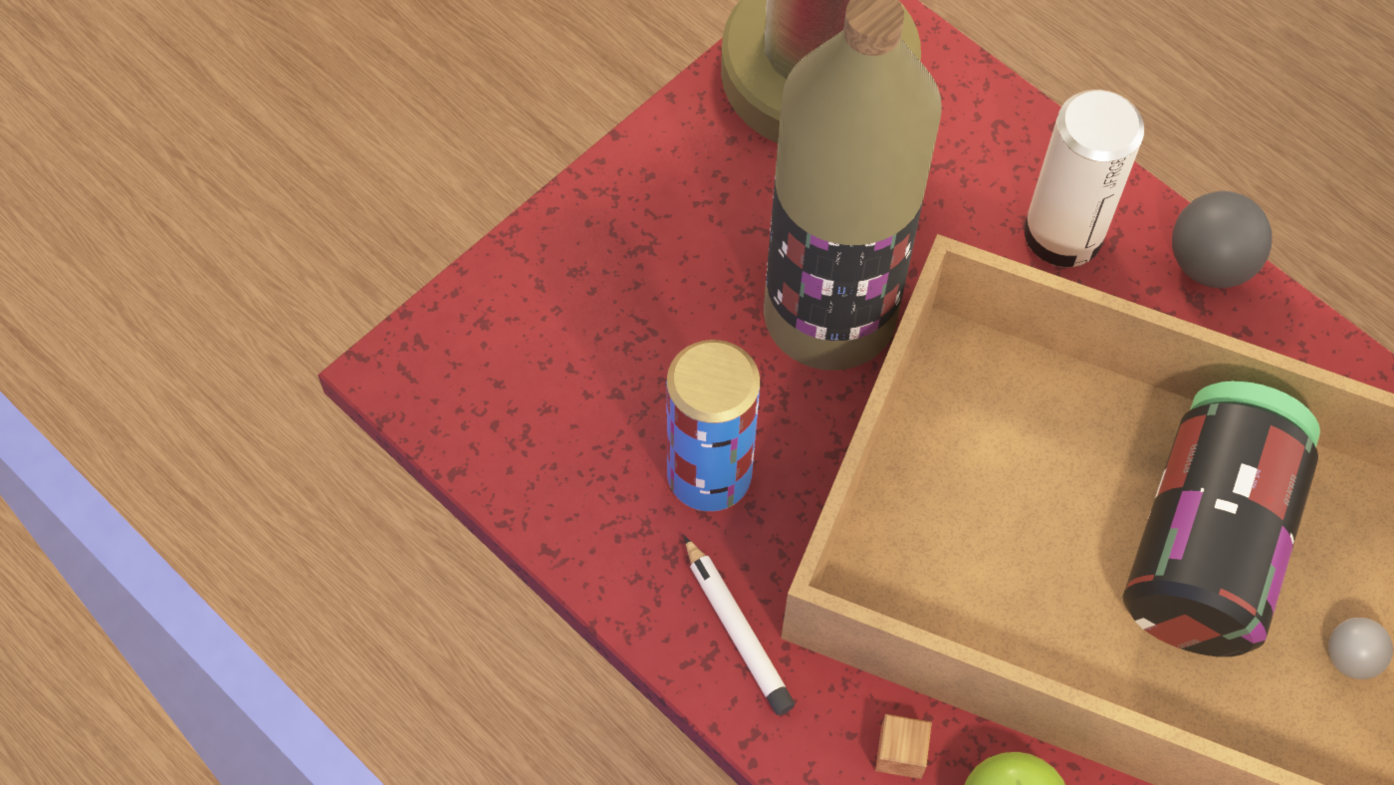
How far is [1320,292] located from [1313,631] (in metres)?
1.238

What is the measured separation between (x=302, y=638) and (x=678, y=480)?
1.040 meters

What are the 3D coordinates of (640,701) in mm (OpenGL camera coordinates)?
(-61, -333, -2075)

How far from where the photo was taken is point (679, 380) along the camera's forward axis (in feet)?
3.583

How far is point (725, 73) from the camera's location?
132.4 cm

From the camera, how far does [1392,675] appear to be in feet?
3.789

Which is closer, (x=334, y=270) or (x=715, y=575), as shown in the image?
(x=715, y=575)

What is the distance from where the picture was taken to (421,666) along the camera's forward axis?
82.26 inches

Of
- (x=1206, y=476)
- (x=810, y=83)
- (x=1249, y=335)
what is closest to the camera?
(x=810, y=83)

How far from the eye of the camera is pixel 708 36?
8.132 feet

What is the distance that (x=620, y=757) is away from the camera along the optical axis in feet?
6.714

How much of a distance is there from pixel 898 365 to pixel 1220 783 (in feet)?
0.996

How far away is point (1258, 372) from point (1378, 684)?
0.200 metres

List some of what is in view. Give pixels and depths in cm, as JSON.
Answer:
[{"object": "block", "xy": [903, 746], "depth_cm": 110.7}, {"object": "bottle", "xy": [848, 189], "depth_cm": 105.9}]

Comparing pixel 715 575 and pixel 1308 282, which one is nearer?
pixel 715 575

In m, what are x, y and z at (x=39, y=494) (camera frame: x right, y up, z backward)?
(-0.291, -0.045, -0.853)

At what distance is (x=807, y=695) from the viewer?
3.766 ft

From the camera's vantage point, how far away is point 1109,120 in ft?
3.860
